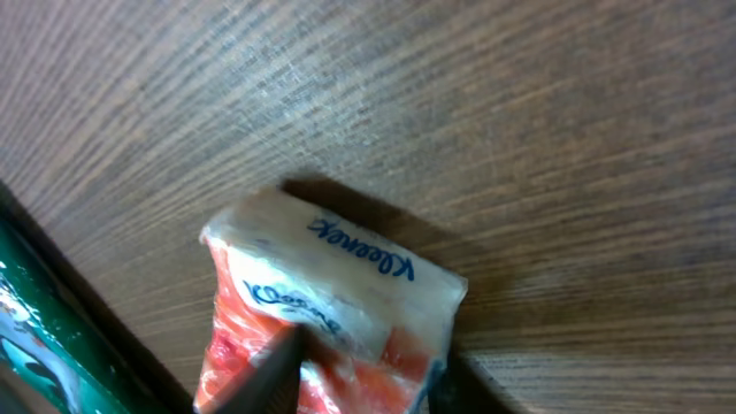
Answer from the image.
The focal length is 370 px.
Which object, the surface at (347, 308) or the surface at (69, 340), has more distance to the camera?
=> the surface at (69, 340)
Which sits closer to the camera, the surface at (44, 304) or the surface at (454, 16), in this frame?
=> the surface at (454, 16)
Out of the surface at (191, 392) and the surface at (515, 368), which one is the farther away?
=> the surface at (191, 392)
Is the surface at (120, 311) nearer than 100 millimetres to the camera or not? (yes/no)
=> no
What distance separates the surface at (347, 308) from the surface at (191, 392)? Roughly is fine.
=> 147 millimetres
